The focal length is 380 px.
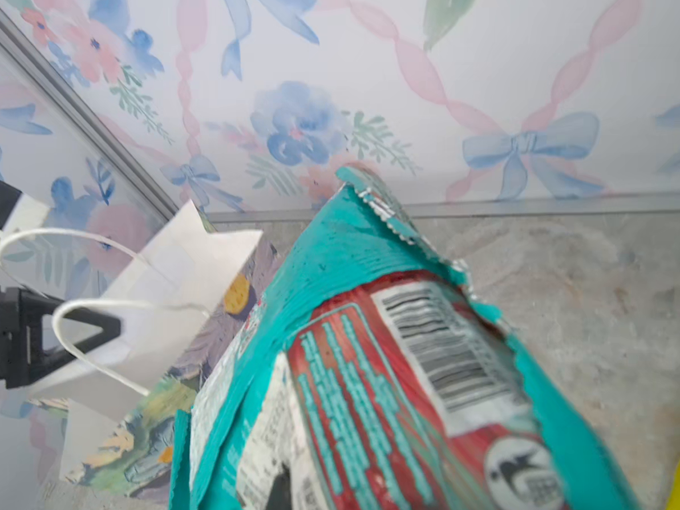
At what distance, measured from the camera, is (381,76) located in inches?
19.30

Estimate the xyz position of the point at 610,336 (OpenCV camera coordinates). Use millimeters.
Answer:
(276, 80, 425)

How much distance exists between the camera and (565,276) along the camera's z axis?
0.475 meters

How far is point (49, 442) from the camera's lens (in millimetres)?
613

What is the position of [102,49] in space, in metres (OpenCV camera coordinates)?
(-0.361, -0.290, 0.560)

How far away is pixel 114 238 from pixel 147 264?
50.4 cm

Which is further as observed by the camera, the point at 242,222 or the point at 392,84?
the point at 242,222

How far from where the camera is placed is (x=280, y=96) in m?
0.549

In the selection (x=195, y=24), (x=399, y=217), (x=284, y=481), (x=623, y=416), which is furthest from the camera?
(x=195, y=24)

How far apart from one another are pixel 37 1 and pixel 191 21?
0.244 m

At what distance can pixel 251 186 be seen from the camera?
0.716m

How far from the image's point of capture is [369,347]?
0.081m

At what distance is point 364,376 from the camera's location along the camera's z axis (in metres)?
0.077

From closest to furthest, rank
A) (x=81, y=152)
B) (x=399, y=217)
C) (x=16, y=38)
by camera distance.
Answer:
(x=399, y=217), (x=16, y=38), (x=81, y=152)

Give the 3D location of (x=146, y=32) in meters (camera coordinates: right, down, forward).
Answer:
(-0.269, -0.288, 0.521)

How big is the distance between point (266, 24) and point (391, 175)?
0.260 meters

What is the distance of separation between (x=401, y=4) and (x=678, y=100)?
29.3cm

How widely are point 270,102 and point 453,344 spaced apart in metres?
0.546

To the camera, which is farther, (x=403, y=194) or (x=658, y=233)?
(x=403, y=194)

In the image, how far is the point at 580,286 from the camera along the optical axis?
0.463m

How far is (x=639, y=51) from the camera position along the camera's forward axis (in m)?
0.411

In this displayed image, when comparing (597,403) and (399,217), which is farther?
(597,403)

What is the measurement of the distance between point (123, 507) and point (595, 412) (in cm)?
58.0
